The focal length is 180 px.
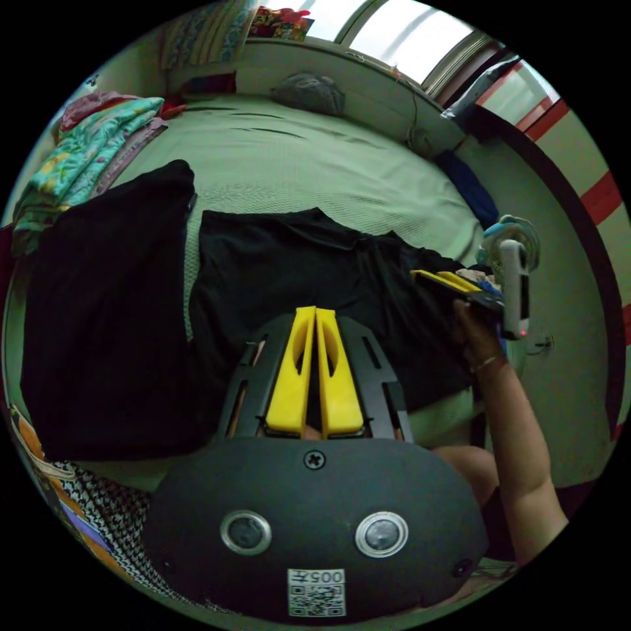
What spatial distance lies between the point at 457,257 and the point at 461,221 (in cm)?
35.5

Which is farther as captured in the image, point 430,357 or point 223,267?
point 430,357

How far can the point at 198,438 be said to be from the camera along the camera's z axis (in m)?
0.143

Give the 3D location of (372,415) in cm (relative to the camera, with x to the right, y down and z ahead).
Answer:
(2.1, 3.7, 6.5)

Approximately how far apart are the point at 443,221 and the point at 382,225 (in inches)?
12.73

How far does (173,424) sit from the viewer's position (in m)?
0.124

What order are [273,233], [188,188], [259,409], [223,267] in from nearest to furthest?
[259,409], [188,188], [223,267], [273,233]

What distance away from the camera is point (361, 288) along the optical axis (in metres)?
0.268

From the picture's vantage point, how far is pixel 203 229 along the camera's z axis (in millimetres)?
204

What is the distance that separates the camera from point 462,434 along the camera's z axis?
0.299 meters

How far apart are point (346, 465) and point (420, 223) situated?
51.8 cm

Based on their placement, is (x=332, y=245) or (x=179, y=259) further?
(x=332, y=245)

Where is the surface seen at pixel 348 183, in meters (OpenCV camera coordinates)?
(0.069, -0.314, 0.347)

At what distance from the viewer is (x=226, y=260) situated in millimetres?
205

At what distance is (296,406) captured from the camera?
0.068 metres

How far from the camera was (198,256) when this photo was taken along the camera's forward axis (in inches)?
7.78

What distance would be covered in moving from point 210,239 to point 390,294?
0.878ft

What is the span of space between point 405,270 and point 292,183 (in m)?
0.264

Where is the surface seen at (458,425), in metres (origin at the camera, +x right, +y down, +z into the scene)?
(0.301, 0.224, 0.288)

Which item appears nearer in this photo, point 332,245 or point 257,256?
point 257,256

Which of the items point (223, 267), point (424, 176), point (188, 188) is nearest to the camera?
point (188, 188)

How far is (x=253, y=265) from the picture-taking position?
21.9cm
